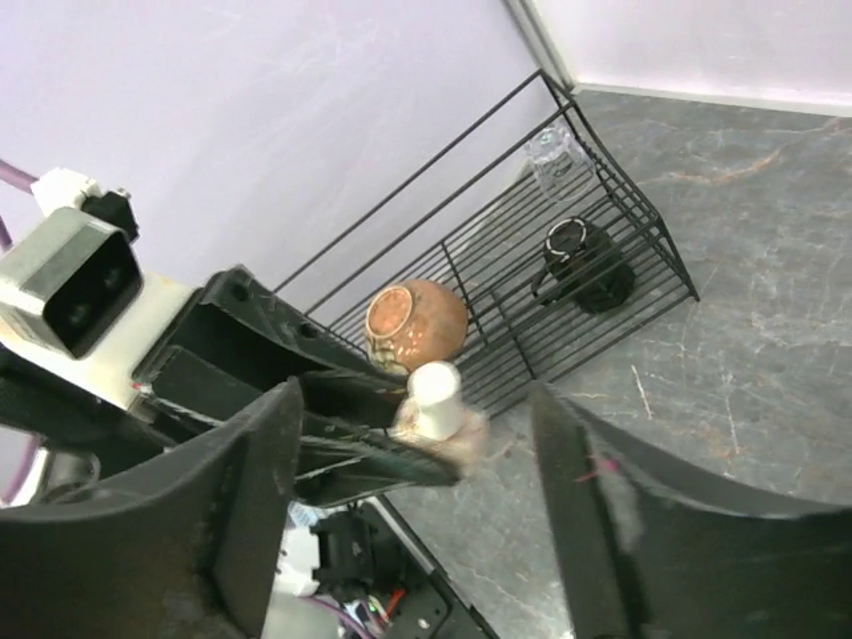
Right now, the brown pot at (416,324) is 41.5 centimetres from the gripper tips.
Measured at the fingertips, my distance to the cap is 3.1 centimetres.
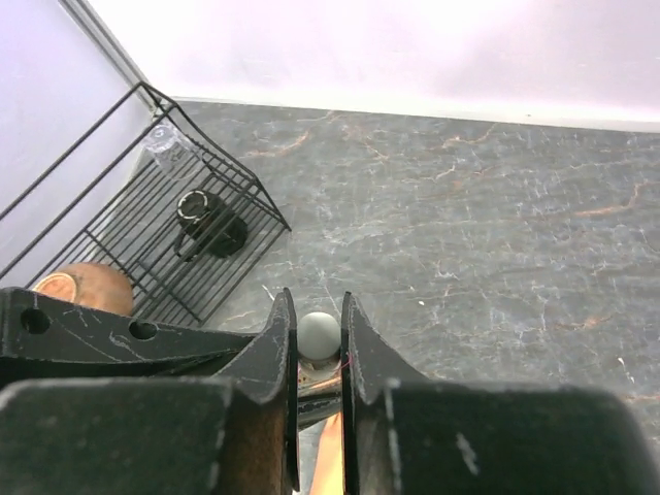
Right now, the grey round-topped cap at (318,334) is 1.7 centimetres from the gripper tips.
